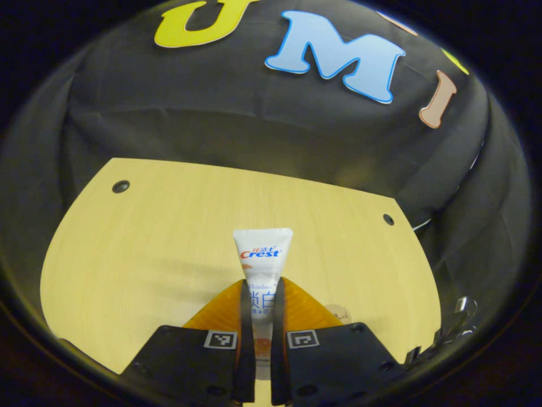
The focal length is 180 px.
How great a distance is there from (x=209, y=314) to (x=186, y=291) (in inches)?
10.29

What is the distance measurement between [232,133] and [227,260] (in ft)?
1.515

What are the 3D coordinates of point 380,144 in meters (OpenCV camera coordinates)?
(0.426, -0.259, 0.565)

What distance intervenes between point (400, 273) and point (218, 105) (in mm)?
855

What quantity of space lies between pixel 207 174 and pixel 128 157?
42.9cm

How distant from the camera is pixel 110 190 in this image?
1.310 ft

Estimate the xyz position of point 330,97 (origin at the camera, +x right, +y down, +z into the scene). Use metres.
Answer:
(0.195, -0.384, 0.455)

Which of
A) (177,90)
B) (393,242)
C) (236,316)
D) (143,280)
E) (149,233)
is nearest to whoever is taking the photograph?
(236,316)

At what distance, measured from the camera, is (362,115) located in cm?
48.5

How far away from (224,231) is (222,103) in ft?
1.482

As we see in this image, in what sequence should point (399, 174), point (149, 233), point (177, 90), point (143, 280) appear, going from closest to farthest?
point (143, 280) < point (149, 233) < point (177, 90) < point (399, 174)

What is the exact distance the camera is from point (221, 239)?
0.400 m

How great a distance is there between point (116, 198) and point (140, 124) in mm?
343

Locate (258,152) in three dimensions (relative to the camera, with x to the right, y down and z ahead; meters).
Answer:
(-0.042, -0.209, 0.618)

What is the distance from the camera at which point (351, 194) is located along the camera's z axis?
69.6cm

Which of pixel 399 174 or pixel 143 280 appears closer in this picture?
pixel 143 280

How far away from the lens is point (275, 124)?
1.773ft

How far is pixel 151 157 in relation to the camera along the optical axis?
60.1 centimetres

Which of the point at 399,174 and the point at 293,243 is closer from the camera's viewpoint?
the point at 293,243

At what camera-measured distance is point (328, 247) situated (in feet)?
1.494

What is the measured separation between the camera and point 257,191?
56.3 cm

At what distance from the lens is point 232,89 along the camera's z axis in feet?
1.456
